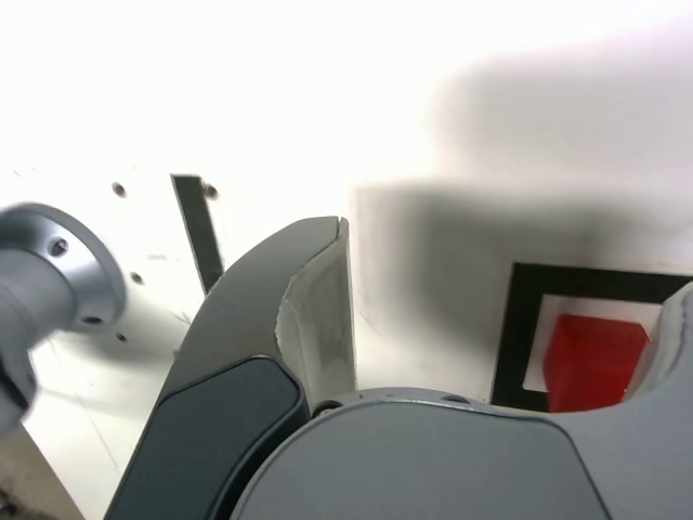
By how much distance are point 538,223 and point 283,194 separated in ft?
0.432

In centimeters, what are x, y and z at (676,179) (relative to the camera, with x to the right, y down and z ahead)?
(14.2, -3.5, 17.9)

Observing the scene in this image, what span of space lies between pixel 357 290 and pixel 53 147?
205 mm

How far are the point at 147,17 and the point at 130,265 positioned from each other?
0.521 feet

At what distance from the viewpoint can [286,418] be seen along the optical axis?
0.212 feet

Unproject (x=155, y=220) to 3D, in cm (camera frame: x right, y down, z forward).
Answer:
(-11.8, -2.5, 26.4)

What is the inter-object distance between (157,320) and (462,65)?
0.263m

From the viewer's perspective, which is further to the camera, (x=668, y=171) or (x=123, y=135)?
(x=123, y=135)

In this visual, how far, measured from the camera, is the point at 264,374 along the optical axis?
71 millimetres

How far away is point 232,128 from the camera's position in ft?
0.720

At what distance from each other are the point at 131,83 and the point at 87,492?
513 mm

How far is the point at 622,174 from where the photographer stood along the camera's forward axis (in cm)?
18.4

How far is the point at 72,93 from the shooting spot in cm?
23.4

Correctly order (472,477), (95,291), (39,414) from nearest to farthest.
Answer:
(472,477), (95,291), (39,414)

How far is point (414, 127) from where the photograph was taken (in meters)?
0.196

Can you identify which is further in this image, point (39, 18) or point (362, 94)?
point (39, 18)

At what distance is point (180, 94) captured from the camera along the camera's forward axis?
21.7 cm

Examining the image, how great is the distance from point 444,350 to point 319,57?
0.177 meters

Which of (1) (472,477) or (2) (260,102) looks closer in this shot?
(1) (472,477)

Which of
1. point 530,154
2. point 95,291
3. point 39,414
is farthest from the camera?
point 39,414

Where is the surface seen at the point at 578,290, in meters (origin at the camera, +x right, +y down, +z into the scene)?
(0.121, 0.016, 0.216)

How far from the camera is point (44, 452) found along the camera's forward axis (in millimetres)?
480

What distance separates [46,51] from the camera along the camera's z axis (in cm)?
22.4
